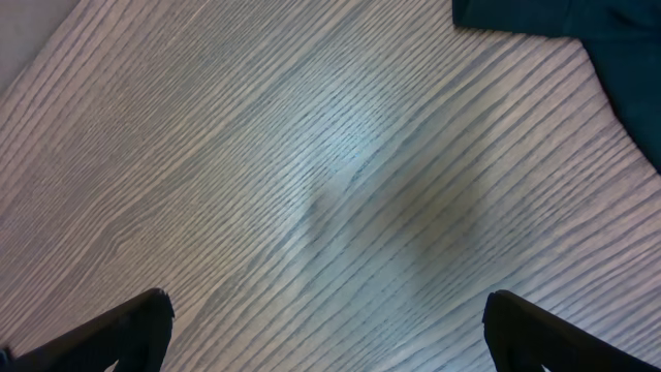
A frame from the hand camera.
Aligning the claw with the dark cloth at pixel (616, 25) in the end effector's frame takes 18 cm right and 8 cm up.
Measured along the approach axis, the fingertips are short of the dark cloth by 16 cm.
